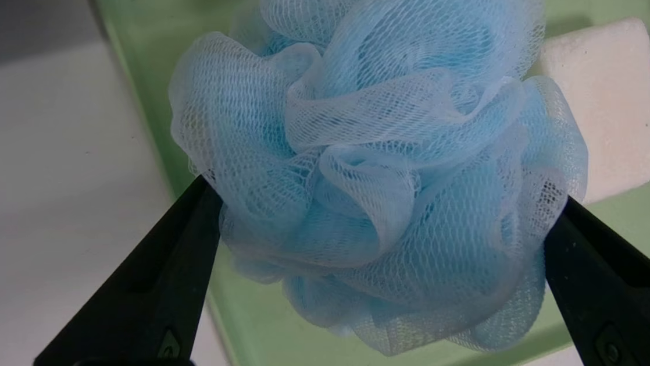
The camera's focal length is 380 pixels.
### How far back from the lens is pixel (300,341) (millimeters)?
202 millimeters

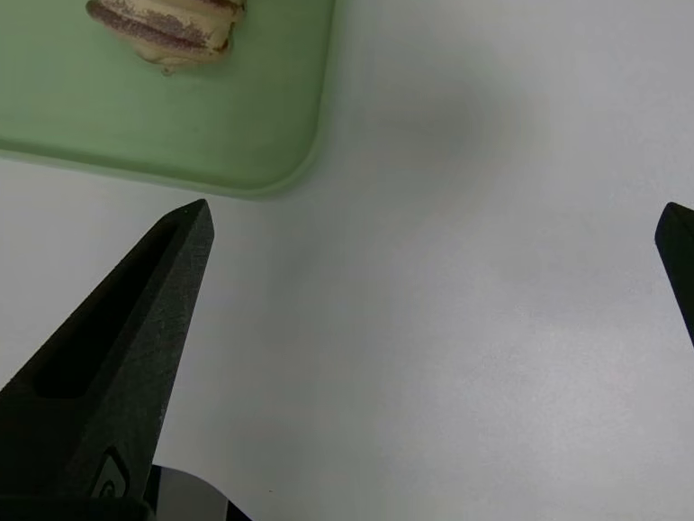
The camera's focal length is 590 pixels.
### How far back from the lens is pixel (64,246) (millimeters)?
294 millimeters

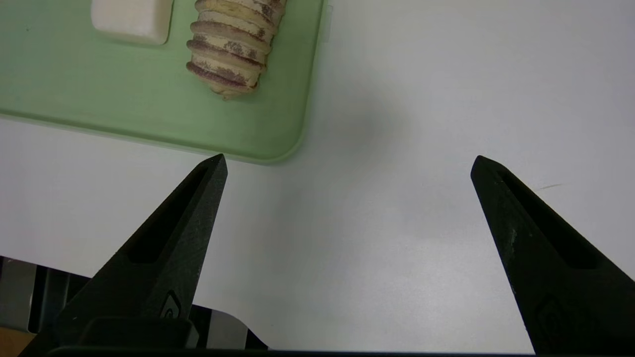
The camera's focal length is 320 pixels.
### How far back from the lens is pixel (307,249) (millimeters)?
283 millimeters

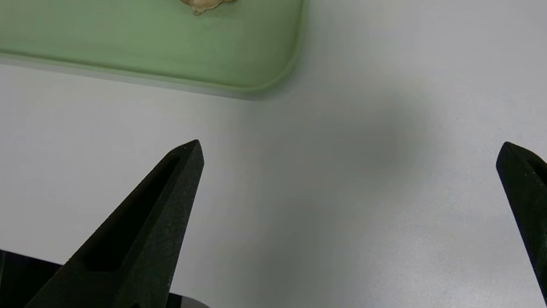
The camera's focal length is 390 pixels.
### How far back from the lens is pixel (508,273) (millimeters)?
216 millimeters

